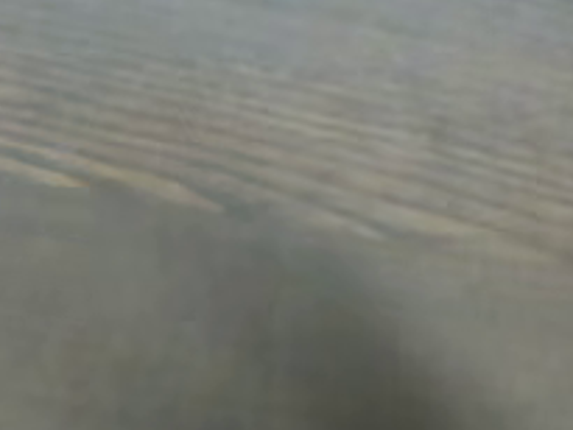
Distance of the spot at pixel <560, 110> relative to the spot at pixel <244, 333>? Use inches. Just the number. 8.6
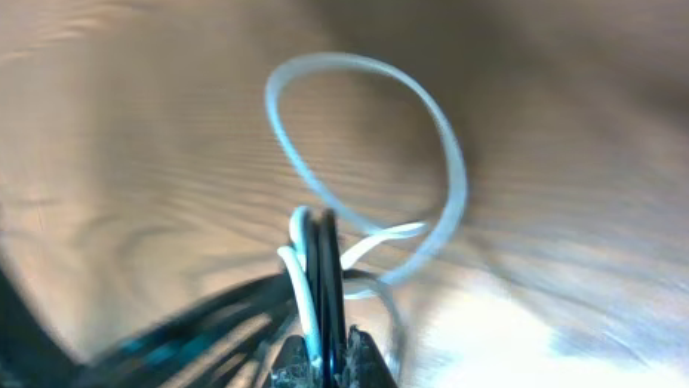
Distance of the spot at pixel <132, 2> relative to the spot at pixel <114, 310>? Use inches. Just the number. 10.9
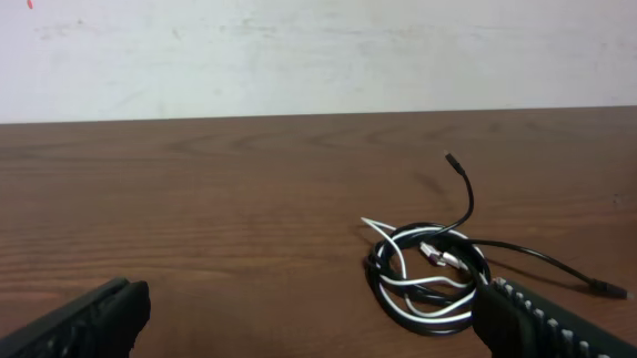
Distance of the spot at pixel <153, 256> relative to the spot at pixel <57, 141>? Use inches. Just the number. 11.4
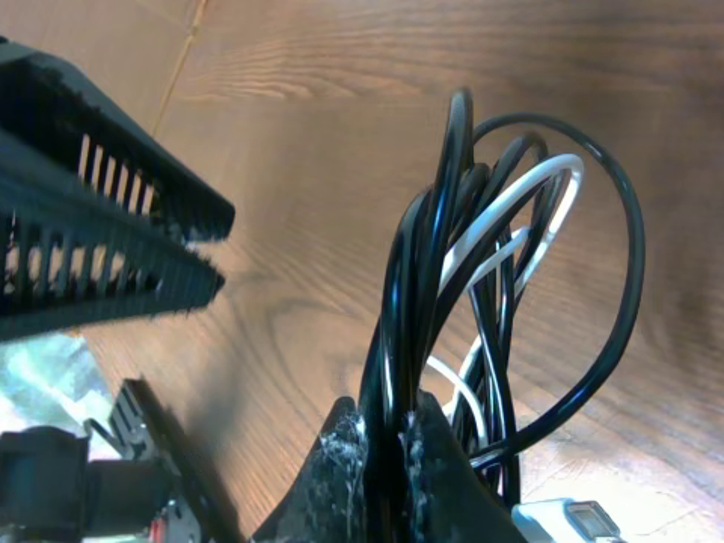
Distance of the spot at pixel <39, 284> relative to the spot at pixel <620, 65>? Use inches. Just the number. 11.2
